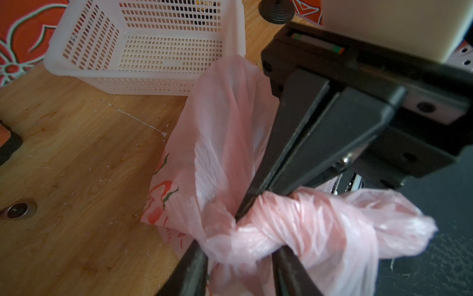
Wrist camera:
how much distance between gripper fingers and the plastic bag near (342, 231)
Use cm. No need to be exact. 5 cm
